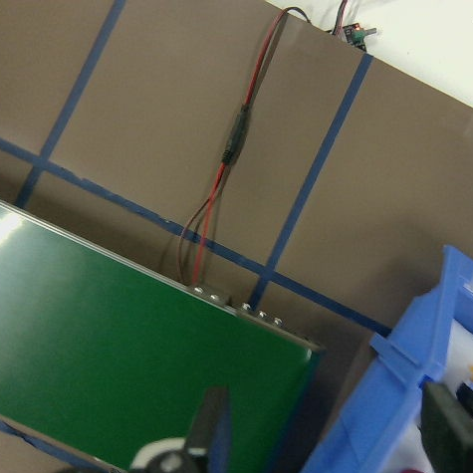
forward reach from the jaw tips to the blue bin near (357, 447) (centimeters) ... 19.1
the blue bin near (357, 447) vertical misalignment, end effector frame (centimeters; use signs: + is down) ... 12.4
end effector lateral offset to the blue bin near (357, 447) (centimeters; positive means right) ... 4.0
